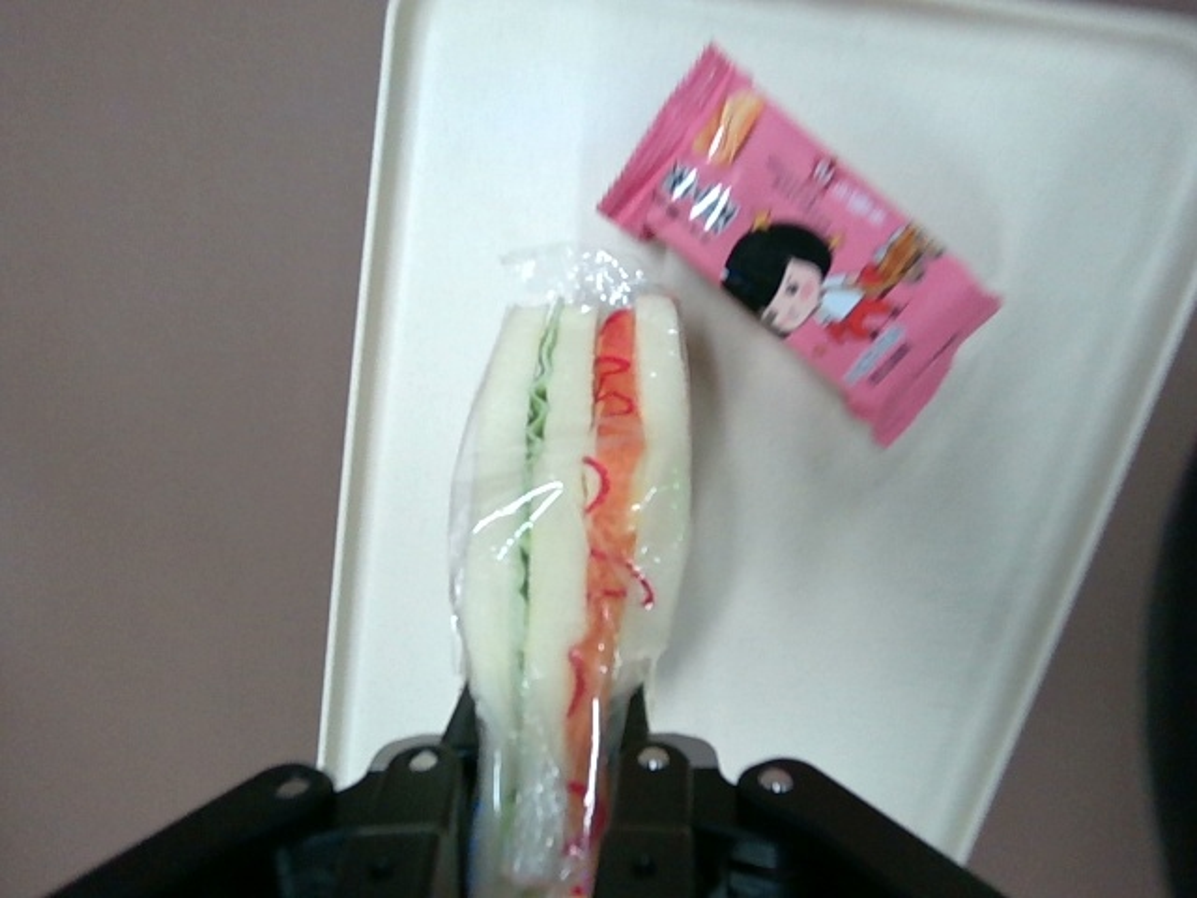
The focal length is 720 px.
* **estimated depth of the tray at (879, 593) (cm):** 26.4
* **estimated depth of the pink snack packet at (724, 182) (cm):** 20.5
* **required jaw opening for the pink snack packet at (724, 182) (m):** 0.047
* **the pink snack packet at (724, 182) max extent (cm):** 11.5
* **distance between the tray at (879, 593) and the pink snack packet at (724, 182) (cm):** 15.7
